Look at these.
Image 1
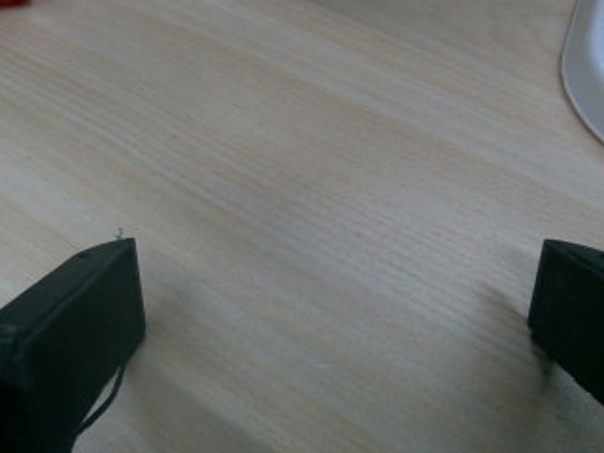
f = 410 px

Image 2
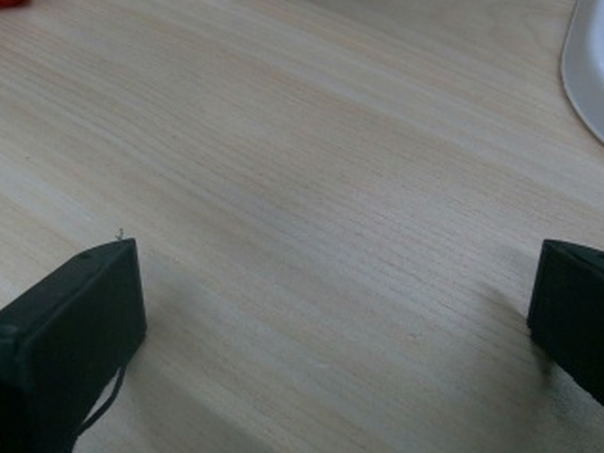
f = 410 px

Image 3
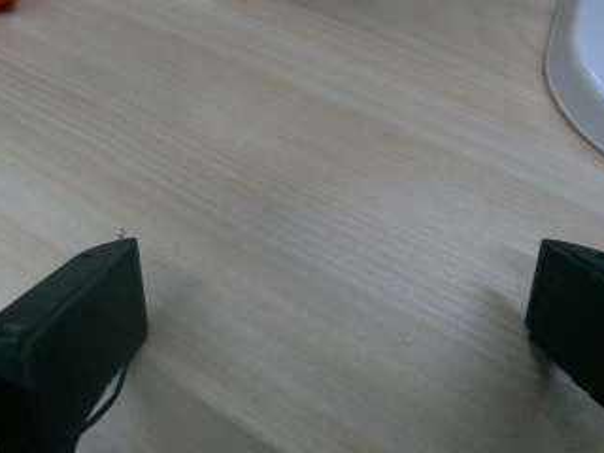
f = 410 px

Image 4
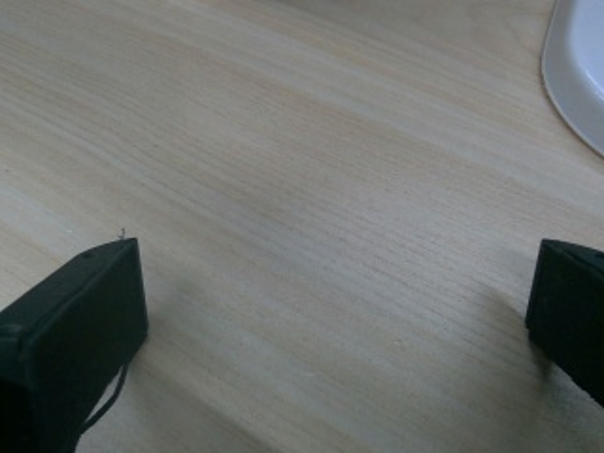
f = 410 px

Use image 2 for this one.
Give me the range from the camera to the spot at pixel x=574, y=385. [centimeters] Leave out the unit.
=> 9
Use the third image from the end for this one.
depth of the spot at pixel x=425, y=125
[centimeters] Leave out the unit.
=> 13
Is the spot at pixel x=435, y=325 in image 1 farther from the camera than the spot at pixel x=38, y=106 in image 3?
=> nope
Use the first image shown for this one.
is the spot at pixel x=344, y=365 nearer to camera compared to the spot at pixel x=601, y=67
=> yep
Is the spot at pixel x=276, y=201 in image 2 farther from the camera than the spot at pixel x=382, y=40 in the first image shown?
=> nope
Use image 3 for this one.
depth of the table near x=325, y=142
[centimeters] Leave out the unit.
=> 12
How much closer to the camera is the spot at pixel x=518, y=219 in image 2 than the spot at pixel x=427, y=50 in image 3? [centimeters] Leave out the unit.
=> 3
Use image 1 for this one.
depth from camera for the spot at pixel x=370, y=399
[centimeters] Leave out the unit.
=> 9
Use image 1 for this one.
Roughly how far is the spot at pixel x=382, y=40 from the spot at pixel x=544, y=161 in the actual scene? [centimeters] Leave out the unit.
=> 7
